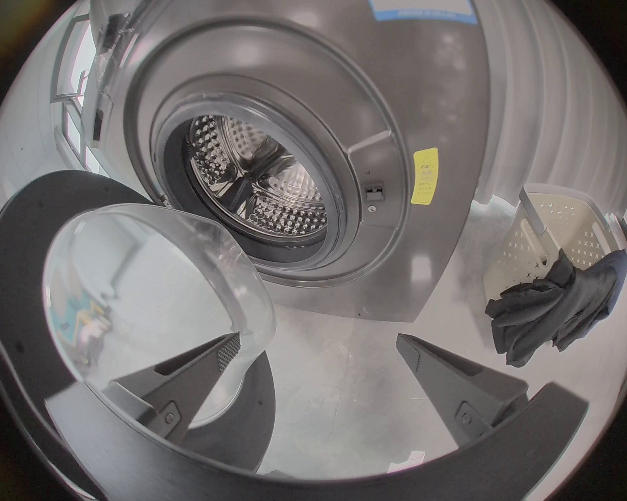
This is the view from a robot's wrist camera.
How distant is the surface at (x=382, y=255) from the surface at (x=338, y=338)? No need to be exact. approx 40 cm
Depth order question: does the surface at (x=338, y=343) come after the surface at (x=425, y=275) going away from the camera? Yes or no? Yes.
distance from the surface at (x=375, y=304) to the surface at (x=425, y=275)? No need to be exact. Around 16 cm, point to point.
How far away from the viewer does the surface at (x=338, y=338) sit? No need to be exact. Somewhere near 51 cm.
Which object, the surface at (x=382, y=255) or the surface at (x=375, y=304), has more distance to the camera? The surface at (x=375, y=304), it's more distant.
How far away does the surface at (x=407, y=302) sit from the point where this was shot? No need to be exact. 31 cm or so.
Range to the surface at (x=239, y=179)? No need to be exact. Estimated at 52 cm.
